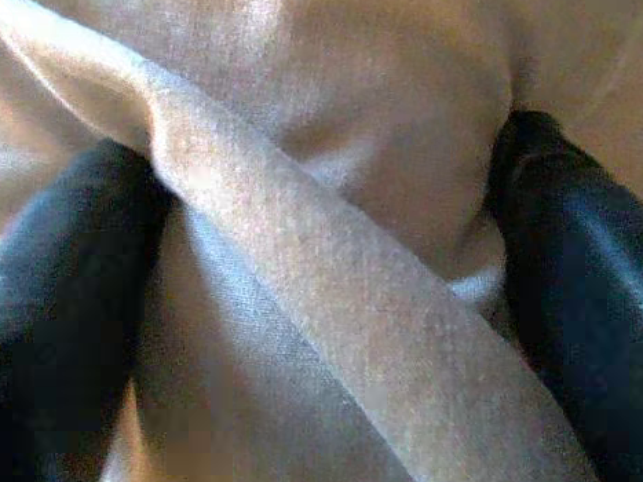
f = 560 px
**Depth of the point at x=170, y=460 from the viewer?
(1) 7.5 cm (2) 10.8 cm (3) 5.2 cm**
1

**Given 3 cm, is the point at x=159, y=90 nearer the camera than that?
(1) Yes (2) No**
2

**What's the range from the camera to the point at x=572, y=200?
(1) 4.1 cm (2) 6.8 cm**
2

